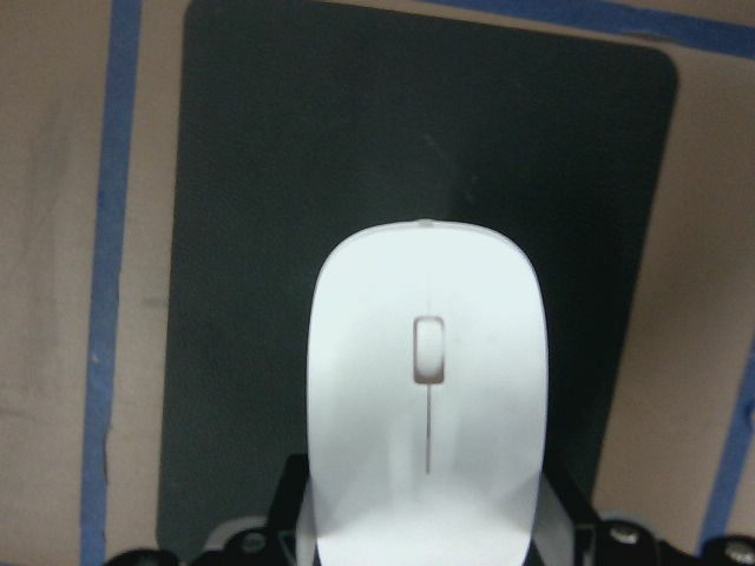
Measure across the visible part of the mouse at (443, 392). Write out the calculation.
True size ~ 5.9 cm
Edges: (307, 392), (546, 392)
Size in pixels = 546 - 307 = 239 px
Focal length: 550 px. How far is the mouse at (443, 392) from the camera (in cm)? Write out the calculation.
Depth = focal length * true size / size in pixels = 550 * 5.9 / 239 = 13.6 cm
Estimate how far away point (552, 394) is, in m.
0.202
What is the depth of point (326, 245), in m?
0.192
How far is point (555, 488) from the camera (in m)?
0.131
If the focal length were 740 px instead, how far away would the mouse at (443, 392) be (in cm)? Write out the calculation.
Depth = focal length * true size / size in pixels = 740 * 5.9 / 239 = 18.3 cm
